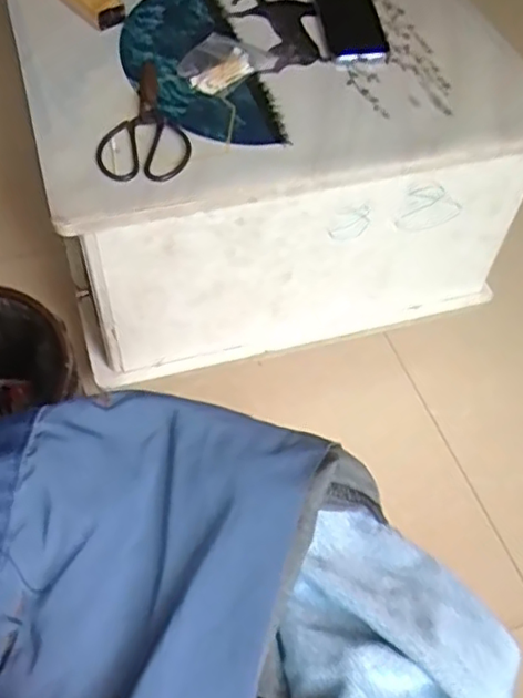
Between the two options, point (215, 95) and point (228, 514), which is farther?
point (215, 95)

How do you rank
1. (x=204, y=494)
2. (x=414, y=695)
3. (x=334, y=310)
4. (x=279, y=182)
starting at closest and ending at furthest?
(x=414, y=695) → (x=204, y=494) → (x=279, y=182) → (x=334, y=310)

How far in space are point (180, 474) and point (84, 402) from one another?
76 mm

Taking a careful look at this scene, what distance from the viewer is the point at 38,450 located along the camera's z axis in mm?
359

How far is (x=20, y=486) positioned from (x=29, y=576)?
0.145 feet

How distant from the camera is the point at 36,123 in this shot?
0.811m

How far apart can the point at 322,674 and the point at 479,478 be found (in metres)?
0.807

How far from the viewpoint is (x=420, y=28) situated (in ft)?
3.073

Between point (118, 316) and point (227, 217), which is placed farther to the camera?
point (118, 316)

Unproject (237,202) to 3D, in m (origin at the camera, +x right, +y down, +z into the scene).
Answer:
(-0.026, -0.159, 0.771)

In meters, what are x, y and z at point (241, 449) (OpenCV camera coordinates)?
(-0.010, 0.048, 0.336)

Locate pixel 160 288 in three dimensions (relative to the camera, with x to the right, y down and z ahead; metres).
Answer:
(-0.125, -0.074, 0.863)

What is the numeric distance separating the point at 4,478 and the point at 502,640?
0.249 meters

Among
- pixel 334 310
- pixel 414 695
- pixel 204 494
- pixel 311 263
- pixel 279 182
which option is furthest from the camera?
pixel 334 310

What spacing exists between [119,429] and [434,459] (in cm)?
75.5

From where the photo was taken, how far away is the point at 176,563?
32.0 cm

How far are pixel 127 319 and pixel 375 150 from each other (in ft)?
1.215

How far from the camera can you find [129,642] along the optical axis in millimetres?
314

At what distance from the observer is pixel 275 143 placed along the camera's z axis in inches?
31.32

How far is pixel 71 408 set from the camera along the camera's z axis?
0.378 meters

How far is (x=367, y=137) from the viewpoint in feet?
2.654

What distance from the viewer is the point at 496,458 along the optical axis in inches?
40.91

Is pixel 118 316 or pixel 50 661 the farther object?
pixel 118 316
